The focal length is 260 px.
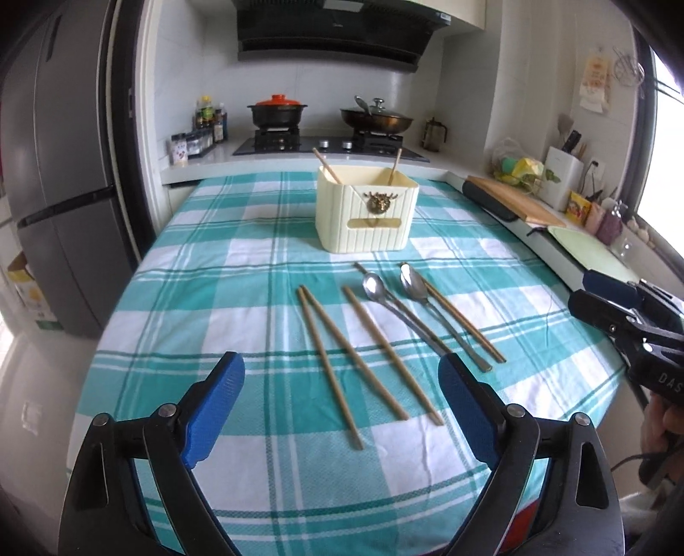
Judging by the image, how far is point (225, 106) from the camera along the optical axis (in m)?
1.03

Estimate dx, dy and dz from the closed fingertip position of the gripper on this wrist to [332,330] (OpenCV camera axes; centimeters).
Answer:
(-0.8, 2.3, 19.2)

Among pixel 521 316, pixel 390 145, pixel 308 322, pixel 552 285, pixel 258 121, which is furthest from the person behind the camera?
pixel 390 145

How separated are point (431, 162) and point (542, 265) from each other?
65.2cm

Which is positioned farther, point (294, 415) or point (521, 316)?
point (521, 316)

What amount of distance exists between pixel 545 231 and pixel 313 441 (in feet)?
2.23

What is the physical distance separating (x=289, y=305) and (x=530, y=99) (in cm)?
131.2

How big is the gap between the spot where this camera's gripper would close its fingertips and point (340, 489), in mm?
147

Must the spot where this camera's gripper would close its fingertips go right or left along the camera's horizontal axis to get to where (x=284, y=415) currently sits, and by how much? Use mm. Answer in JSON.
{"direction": "left", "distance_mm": 54}

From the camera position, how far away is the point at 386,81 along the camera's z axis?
1.09 meters

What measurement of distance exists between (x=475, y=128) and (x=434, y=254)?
906mm

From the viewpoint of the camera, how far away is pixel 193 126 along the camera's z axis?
0.93 metres

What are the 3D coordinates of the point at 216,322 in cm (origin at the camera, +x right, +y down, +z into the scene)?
(-16.0, 5.1, 31.4)

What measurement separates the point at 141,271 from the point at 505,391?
589 millimetres

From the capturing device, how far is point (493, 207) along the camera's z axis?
66.6cm

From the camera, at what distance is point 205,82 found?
2.996ft

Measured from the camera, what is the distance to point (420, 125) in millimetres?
1274

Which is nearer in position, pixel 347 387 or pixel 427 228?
pixel 347 387

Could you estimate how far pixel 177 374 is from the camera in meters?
0.24

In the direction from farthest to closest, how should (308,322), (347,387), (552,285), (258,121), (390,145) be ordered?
1. (390,145)
2. (258,121)
3. (552,285)
4. (308,322)
5. (347,387)

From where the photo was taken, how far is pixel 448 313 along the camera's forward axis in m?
0.36

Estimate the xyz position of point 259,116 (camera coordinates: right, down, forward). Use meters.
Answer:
(-0.323, -0.668, 0.872)

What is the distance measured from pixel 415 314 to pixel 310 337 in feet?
0.50

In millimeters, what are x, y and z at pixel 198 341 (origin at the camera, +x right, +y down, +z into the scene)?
(-173, 72, 285)

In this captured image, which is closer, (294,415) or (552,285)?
(294,415)

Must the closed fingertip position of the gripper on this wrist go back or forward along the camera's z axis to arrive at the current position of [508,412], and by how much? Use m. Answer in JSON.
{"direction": "back", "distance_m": 0.064}

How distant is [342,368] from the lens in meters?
0.28
